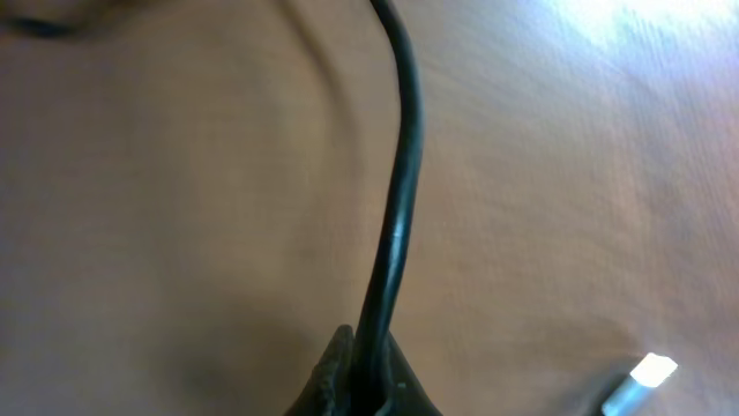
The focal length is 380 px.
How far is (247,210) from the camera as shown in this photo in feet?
0.558

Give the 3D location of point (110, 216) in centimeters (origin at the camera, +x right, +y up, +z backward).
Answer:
(-12.7, -0.5, -18.5)

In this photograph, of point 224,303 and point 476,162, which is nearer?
point 476,162

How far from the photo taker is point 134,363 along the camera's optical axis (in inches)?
7.66

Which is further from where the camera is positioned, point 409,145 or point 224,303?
point 224,303

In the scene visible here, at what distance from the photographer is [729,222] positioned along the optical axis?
135 millimetres

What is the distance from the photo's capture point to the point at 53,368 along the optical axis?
8.10 inches

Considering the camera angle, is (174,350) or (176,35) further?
(174,350)

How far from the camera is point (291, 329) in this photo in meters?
0.174

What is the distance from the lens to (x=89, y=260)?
0.626 ft

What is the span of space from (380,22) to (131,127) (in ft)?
0.410

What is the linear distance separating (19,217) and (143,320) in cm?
8.7

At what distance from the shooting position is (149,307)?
0.188 metres

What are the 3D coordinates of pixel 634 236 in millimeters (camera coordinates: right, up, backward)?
(102, -11, -141)

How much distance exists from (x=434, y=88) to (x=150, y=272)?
160 mm

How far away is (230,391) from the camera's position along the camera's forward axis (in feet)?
0.608

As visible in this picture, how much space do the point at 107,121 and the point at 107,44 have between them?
1.39 inches
